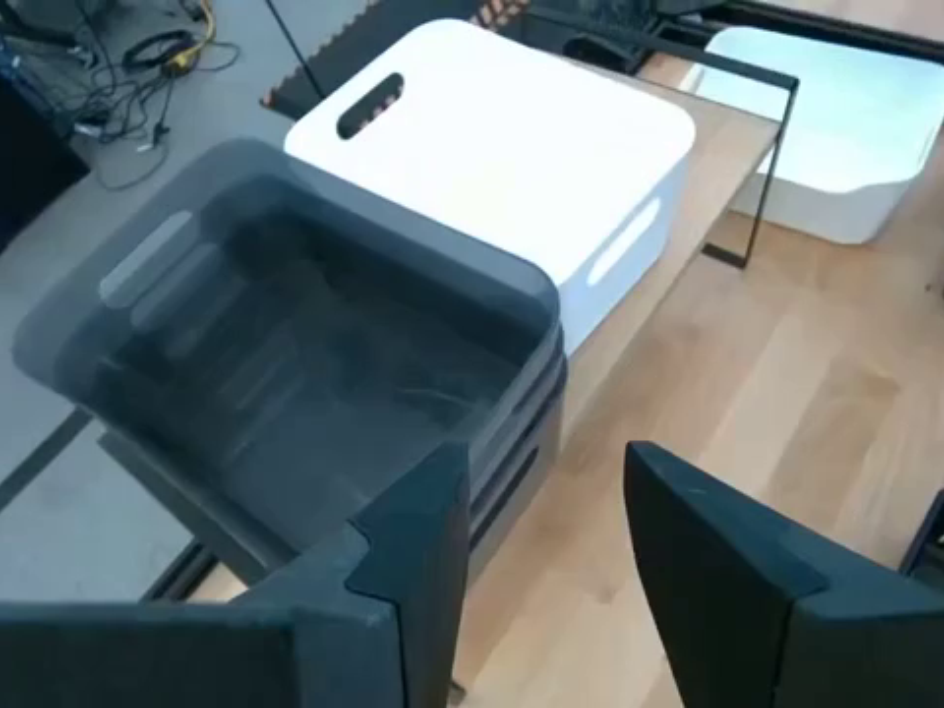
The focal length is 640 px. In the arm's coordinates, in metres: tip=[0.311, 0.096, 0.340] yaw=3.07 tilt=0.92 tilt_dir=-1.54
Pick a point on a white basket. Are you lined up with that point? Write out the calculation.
White basket: at (504, 160)
Going straight down, the gripper lands at: (581, 685)
Error right in the picture ≈ -0.016 m
Error up in the picture ≈ 0.196 m
Picture right, in the arm's axes = (cos(yaw), sin(yaw)) = (cos(3.07), sin(3.07)) = (-0.997, 0.072)
Picture up, in the arm's axes = (-sin(yaw), cos(yaw)) = (-0.072, -0.997)
Move = error right * picture right + error up * picture up = -0.016 * (-0.997, 0.072) + 0.196 * (-0.072, -0.997) = (0.002, -0.197) m
New position = tip + move = (0.311, 0.096) + (0.002, -0.197) = (0.313, -0.101) m
Length of the move = sqrt(0.002^2 + (-0.197)^2) = 0.197 m
Lined up (within 0.02 m)? 0.197 >= 0.02, so no
